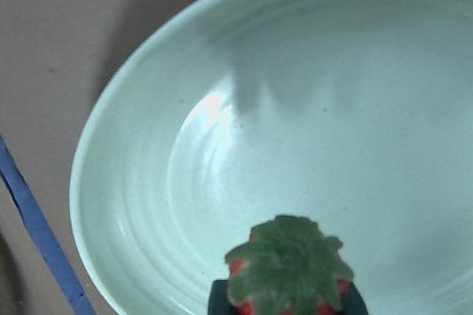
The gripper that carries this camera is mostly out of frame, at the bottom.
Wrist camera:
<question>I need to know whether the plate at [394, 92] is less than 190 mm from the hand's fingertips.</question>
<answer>Yes.</answer>
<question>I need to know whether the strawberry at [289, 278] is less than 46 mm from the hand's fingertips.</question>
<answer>Yes.</answer>
